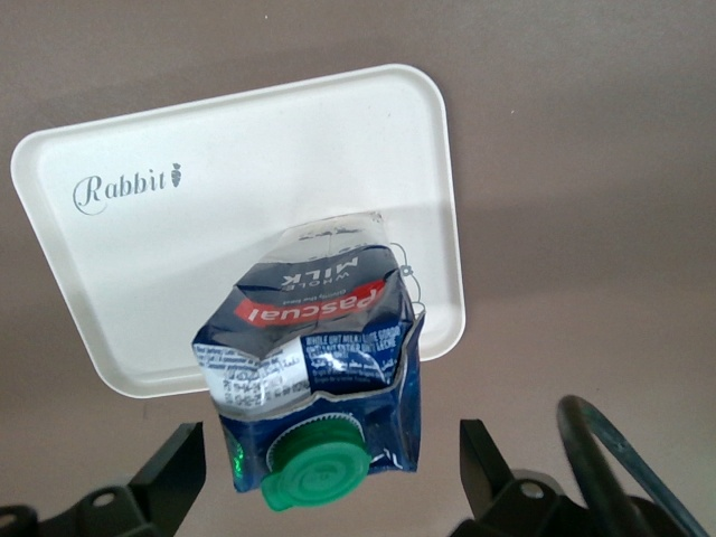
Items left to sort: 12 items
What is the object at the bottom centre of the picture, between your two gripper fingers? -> It is a crumpled milk carton.
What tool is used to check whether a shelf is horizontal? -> A spirit level
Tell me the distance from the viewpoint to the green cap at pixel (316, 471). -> Approximately 0.129 m.
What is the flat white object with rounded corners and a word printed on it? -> It is a white tray.
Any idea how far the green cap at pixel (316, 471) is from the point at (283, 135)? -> Approximately 0.230 m.
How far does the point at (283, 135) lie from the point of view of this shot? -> Approximately 0.296 m.
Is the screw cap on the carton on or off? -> The cap is on the carton.
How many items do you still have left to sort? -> 12 items
